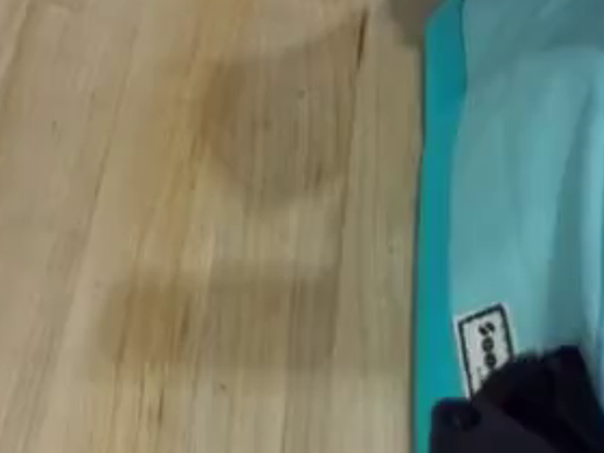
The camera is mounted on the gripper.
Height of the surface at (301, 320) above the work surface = 0.000 meters
